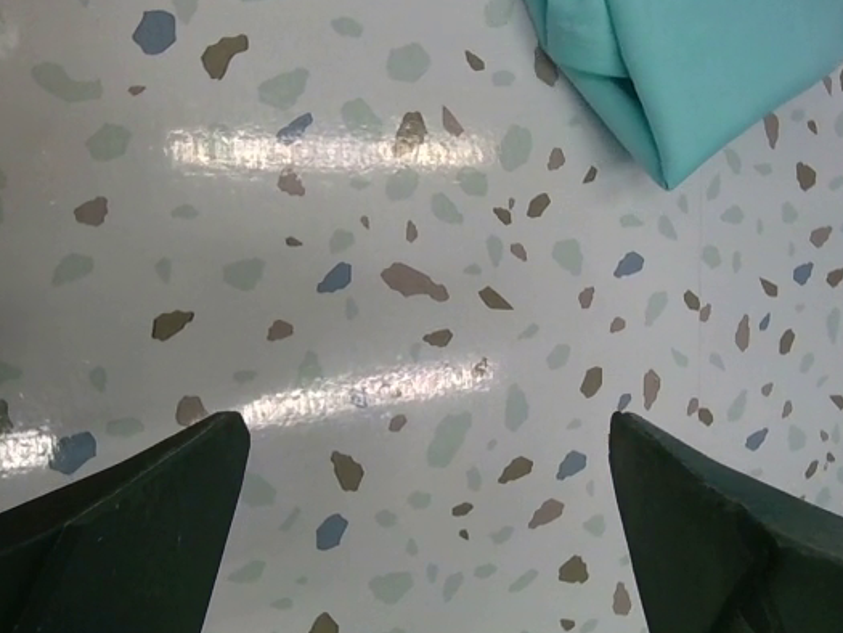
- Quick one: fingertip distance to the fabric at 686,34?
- 8.0 in
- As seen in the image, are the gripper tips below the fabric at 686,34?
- yes
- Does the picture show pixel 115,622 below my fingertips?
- yes
